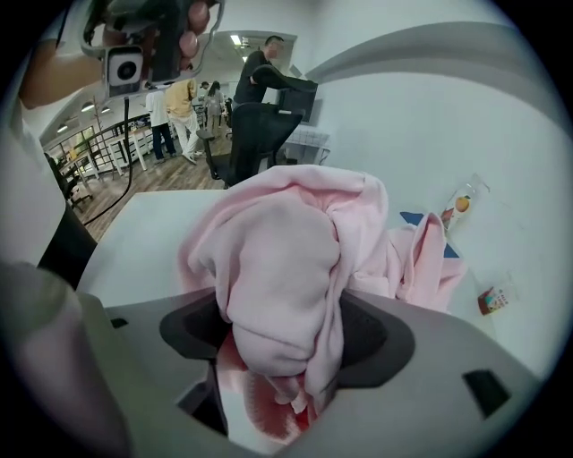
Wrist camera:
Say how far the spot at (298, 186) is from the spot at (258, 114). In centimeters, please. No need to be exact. 74 centimeters
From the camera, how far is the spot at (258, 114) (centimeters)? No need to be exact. 57 centimeters
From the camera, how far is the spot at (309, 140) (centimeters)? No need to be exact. 125 centimeters
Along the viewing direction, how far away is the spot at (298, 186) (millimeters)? 93 millimeters
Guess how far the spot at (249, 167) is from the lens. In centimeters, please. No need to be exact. 94 centimeters
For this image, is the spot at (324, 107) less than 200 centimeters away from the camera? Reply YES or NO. YES
